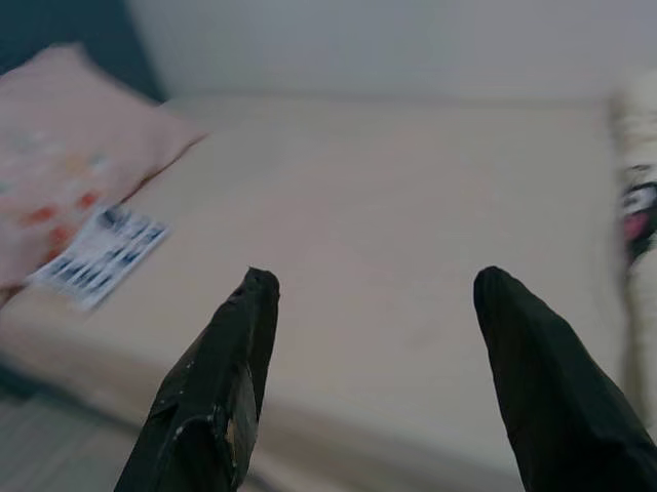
Question: Camera distance of the spot at pixel 639,161?
Answer: 67.2 cm

Question: Please verify whether the lens is less than 50 cm from the spot at pixel 92,138.
Answer: Nope

Question: Which object has the greater depth, the spot at pixel 551,400 or the spot at pixel 161,224?
Answer: The spot at pixel 161,224

Question: Which sits closer to the camera, the spot at pixel 267,196 or the spot at pixel 507,404, in this frame?
Answer: The spot at pixel 507,404

Question: distance camera the spot at pixel 239,321
Answer: 7.8 cm

